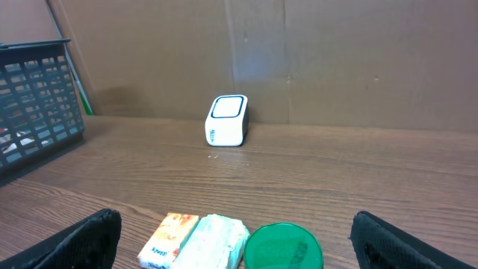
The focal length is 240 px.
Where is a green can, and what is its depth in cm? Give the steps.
Pixel: (282, 246)
Edges: (246, 245), (320, 245)
Size in the image = 320 - 246 = 74 px
Actual size ≈ 6.2 cm
Distance from the camera = focal length × actual size / size in the image = 240 × 6.2 / 74 = 20.1 cm
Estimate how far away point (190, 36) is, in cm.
65.5
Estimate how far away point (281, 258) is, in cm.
19.6
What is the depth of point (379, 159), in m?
0.443
